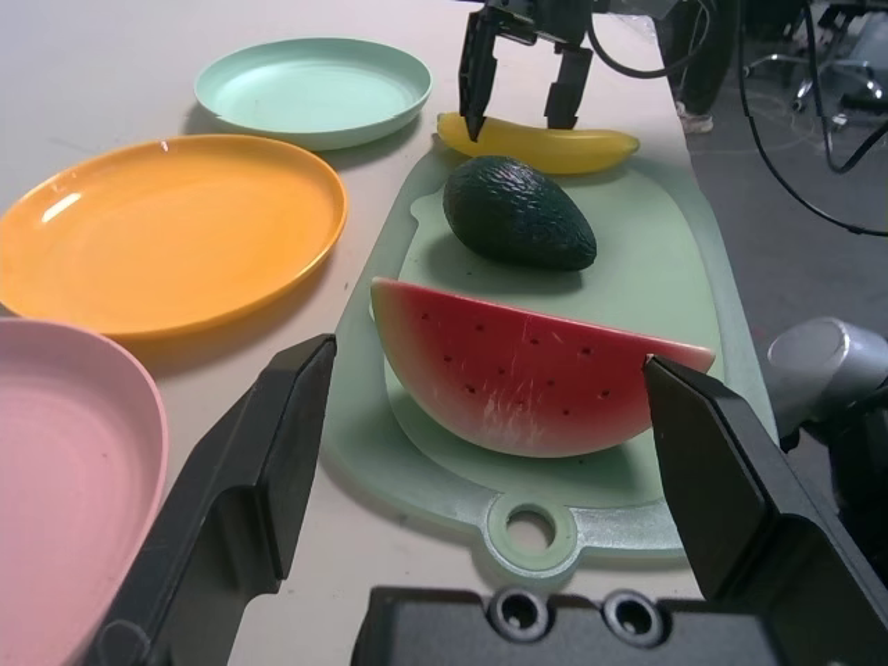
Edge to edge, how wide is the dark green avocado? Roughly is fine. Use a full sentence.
Side to side, the width of the dark green avocado is about 5 cm.
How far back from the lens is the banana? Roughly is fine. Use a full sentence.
The z-distance from the camera to the banana is 38 cm.
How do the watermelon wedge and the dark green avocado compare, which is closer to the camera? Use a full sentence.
When the watermelon wedge and the dark green avocado are compared by distance to the camera, the closer is the watermelon wedge.
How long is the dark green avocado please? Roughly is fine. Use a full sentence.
Judging from the image, the dark green avocado is about 8 cm long.
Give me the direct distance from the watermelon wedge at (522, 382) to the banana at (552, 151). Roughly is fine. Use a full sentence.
Taking depth into account, the watermelon wedge at (522, 382) and the banana at (552, 151) are 23 cm apart.
